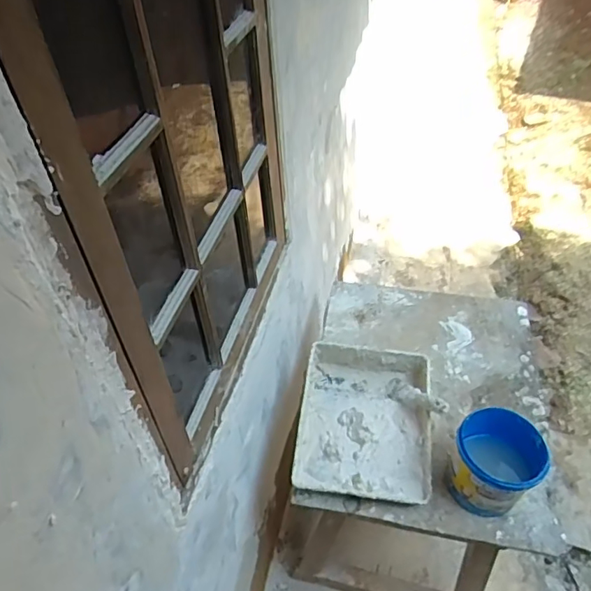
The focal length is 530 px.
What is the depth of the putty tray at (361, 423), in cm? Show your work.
Edge pixels: (360, 347), (360, 497)
Actual size ≈ 33.7 cm
Size in pixels = 497 - 347 = 150 px
Distance = focal length * actual size / size in pixels = 530 * 33.7 / 150 = 119.1 cm
